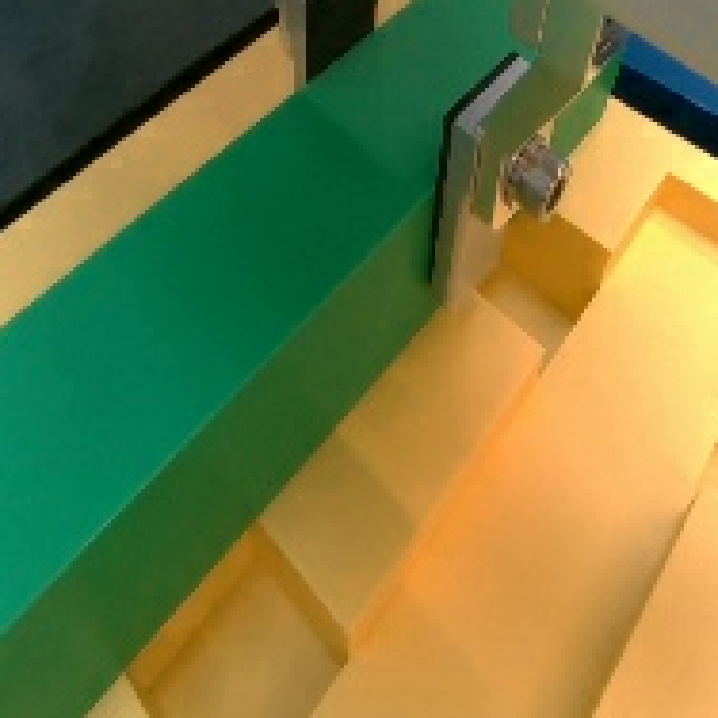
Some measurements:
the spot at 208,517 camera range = 4.3 inches.
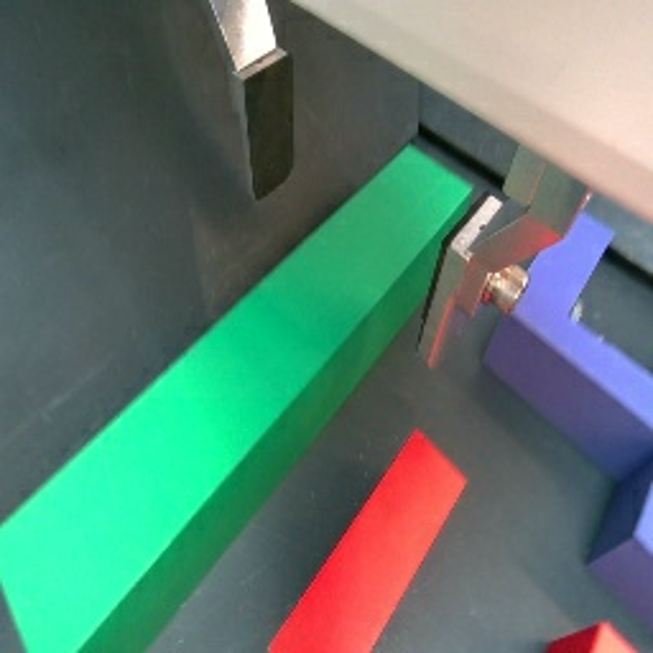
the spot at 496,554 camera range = 5.7 inches.
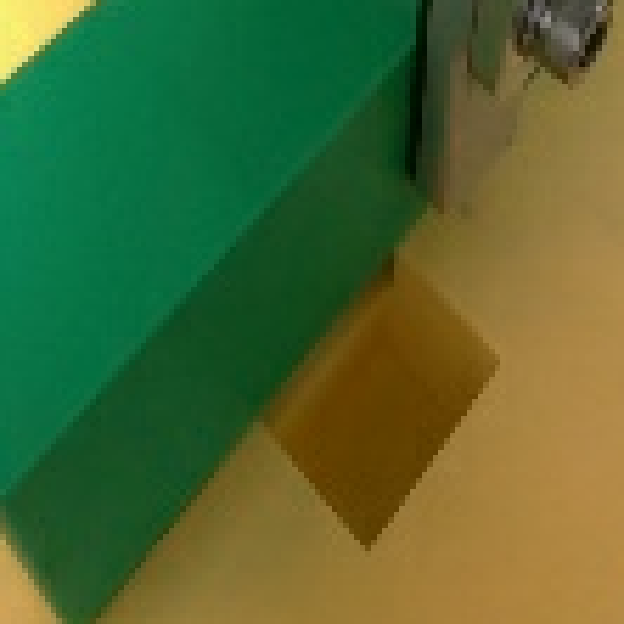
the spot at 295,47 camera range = 4.6 inches.
